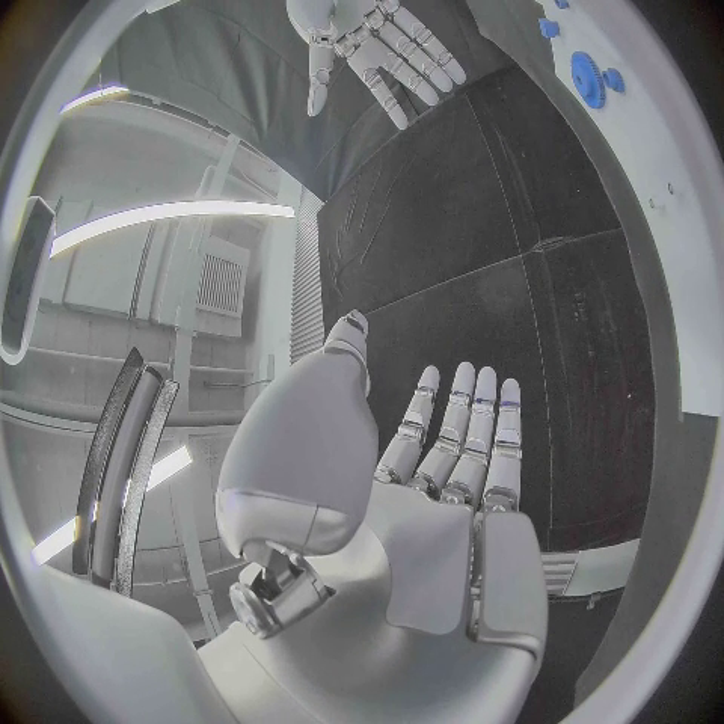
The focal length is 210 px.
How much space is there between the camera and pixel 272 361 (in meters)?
1.890

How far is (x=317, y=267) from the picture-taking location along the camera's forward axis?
1.444 meters

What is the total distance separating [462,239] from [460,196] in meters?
0.153

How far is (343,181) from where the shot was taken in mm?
1186

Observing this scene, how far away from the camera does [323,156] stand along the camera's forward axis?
1.014 meters

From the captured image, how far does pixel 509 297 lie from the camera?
0.552 m

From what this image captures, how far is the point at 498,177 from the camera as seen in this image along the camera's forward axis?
1.766 ft

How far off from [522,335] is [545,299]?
118mm

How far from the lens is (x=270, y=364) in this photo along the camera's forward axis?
188.8cm

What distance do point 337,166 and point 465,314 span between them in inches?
44.14

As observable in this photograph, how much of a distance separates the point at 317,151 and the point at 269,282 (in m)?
1.409

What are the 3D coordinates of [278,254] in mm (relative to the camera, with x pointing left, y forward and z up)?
(977, 2024, 979)

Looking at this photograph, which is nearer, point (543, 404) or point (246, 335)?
point (543, 404)

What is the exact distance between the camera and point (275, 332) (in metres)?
1.905

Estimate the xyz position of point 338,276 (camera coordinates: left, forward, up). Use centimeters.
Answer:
(16.9, 120.4, 43.0)

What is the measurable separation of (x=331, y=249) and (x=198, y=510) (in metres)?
2.209

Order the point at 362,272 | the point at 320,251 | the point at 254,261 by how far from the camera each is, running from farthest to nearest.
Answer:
the point at 254,261
the point at 320,251
the point at 362,272

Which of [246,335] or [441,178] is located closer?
[441,178]

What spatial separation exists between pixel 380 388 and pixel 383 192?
2.692 ft

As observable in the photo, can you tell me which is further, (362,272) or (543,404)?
(362,272)

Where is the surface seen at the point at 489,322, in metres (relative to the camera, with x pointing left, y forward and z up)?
(-0.413, 0.603, 0.112)

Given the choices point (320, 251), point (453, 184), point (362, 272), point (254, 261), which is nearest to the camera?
point (453, 184)

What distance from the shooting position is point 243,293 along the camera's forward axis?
2.081 m
